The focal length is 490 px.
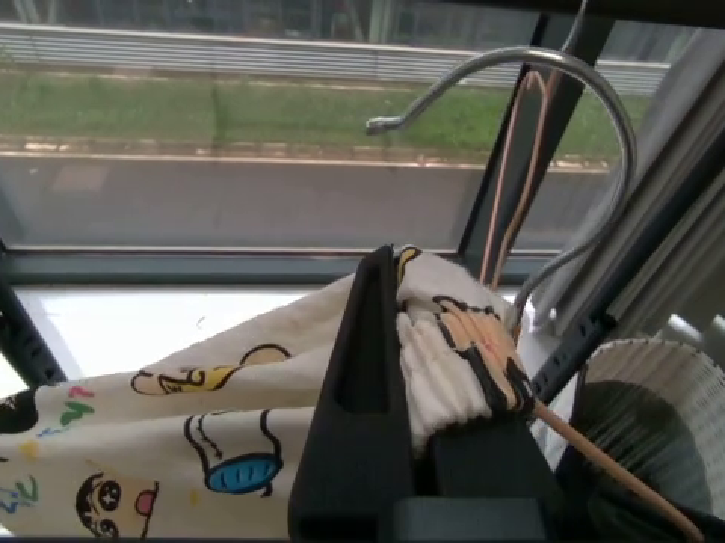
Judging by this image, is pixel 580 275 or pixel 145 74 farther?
pixel 580 275

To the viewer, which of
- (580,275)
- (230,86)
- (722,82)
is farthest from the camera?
(580,275)

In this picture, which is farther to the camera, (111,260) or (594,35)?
(111,260)

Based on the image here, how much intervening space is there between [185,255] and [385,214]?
25.48 inches

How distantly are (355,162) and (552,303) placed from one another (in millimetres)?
737

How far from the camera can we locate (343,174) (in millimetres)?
1407

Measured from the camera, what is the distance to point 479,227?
1.54m

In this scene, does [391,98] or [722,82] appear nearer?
[722,82]

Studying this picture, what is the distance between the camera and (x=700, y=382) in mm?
1032

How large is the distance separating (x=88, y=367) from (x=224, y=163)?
0.67 metres

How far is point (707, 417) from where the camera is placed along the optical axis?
1.01 meters

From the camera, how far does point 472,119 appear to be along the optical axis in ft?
4.34

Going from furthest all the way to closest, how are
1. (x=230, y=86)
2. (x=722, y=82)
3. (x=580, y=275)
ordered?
(x=580, y=275)
(x=230, y=86)
(x=722, y=82)

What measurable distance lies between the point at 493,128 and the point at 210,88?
74.8 cm

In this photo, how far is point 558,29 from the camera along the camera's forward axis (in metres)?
1.09

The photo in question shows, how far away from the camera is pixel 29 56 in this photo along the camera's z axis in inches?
42.48

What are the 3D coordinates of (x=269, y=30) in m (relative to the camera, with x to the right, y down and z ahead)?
(-0.210, -0.542, 1.095)

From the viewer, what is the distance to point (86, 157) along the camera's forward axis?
4.197 ft

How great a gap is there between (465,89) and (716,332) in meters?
1.17

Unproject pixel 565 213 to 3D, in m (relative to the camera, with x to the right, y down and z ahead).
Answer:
(0.652, -0.187, 1.590)

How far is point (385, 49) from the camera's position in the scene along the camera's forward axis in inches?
45.58

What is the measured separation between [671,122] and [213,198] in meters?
1.15

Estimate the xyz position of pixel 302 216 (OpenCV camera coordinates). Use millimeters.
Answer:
(-185, -169, 1503)
